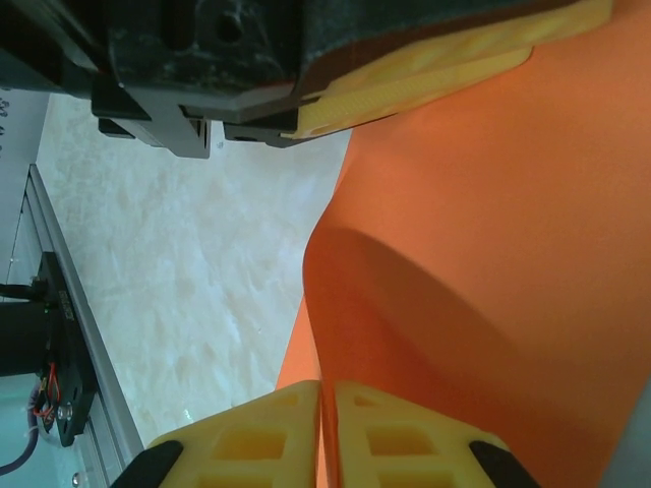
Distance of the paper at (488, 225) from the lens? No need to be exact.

about 97 millimetres

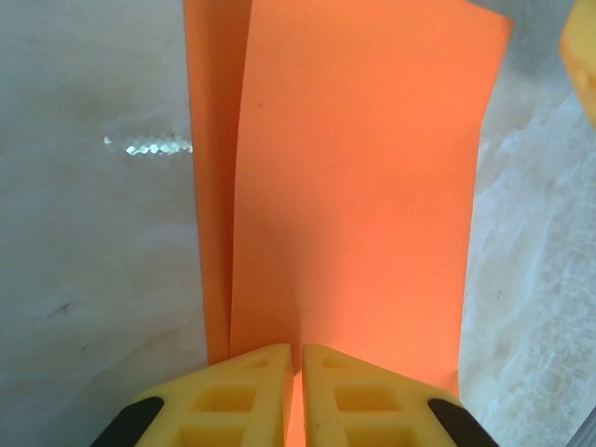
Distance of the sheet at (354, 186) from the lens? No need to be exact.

about 93 millimetres

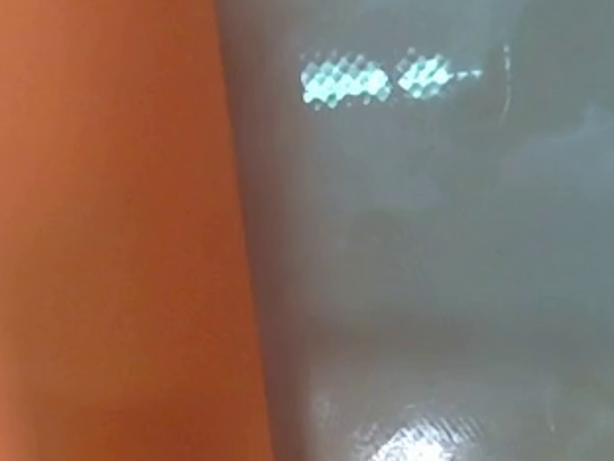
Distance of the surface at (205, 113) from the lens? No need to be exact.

about 86 millimetres

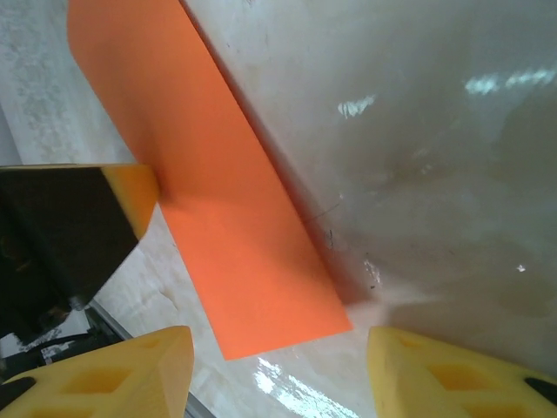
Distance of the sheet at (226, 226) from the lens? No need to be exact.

about 136 millimetres

